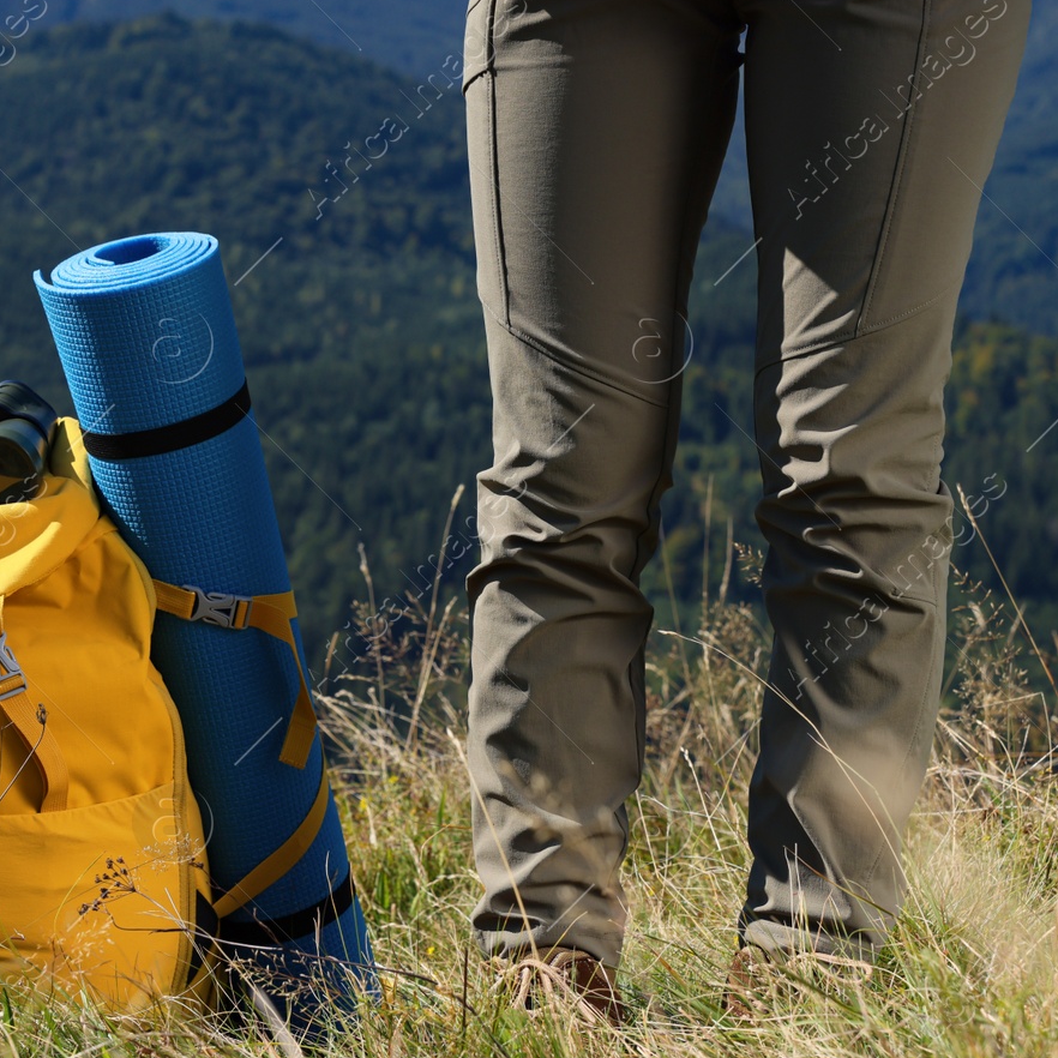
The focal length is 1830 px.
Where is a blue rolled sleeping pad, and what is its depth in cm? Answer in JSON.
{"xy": [211, 545], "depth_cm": 132.1}
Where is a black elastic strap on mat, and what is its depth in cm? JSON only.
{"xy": [172, 432], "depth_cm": 128.8}
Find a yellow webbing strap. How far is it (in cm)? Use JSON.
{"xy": [14, 692], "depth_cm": 121.8}
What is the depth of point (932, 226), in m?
1.04
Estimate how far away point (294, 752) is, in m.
1.36
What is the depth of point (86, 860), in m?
1.25
